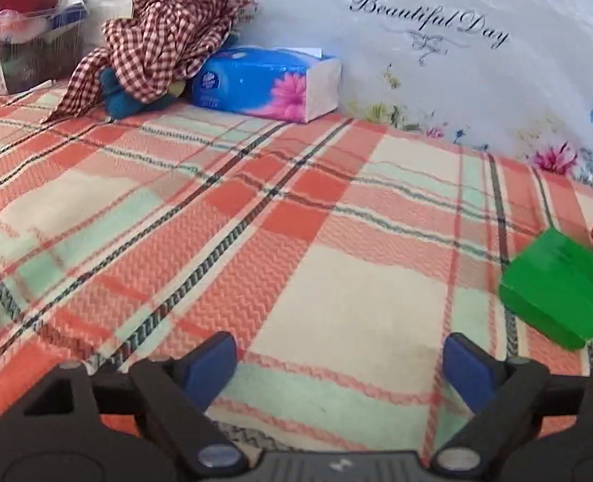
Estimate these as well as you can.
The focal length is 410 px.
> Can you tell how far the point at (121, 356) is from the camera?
14.4 centimeters
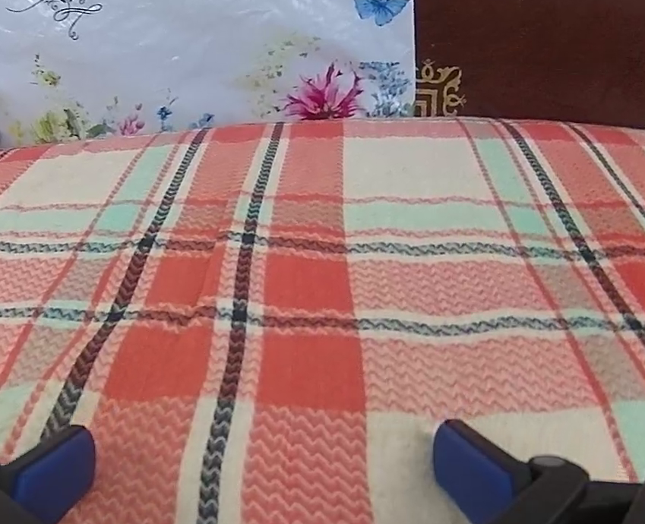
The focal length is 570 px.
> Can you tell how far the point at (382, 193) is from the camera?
28.0 centimeters
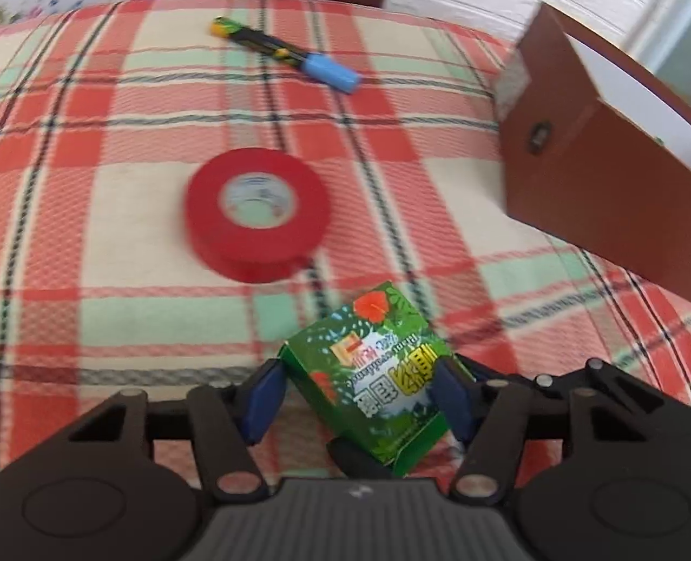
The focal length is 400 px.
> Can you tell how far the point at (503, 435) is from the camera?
7.3 centimeters
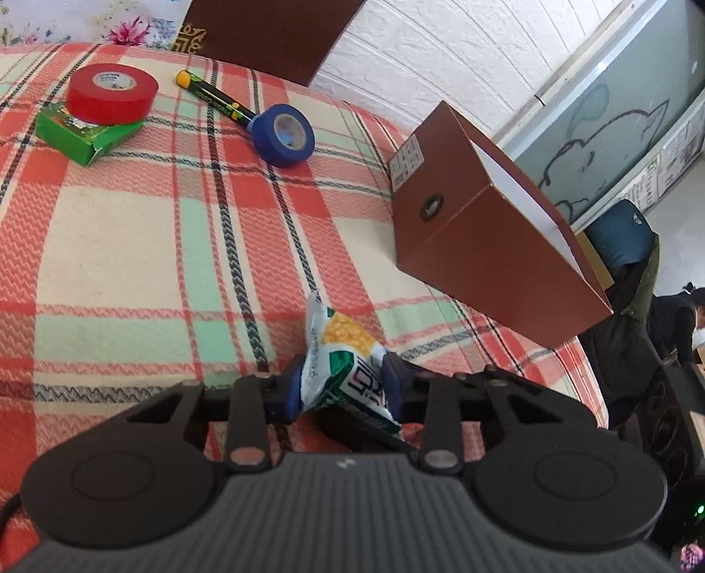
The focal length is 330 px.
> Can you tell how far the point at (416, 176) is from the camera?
30.6 centimeters
